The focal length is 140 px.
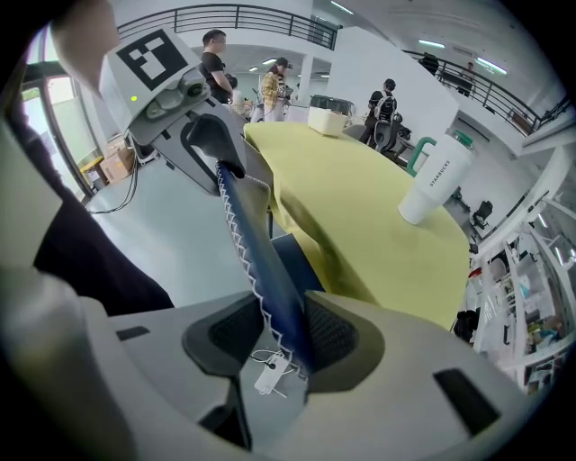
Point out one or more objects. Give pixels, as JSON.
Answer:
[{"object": "small tag", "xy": [269, 371]}]

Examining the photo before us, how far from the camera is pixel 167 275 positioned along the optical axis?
0.827 meters

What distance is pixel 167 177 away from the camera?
1611 millimetres

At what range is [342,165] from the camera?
41.3 centimetres

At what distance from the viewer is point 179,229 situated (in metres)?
1.101

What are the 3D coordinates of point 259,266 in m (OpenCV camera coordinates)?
(-0.020, 0.032, 0.102)

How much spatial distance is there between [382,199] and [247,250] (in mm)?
375

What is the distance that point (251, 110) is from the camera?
7.634 ft

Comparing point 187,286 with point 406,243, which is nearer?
point 406,243

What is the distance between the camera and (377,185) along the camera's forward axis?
363 millimetres

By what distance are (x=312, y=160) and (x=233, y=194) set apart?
1.135 feet

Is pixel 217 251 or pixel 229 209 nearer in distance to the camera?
pixel 229 209

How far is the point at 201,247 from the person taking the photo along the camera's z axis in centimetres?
102.8

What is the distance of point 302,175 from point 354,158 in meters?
0.305

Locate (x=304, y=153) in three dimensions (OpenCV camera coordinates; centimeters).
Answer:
(6.7, -24.3, 43.1)

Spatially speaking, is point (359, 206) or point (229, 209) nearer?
point (229, 209)

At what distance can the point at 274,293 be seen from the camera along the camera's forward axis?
0.094m

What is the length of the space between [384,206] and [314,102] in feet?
16.862
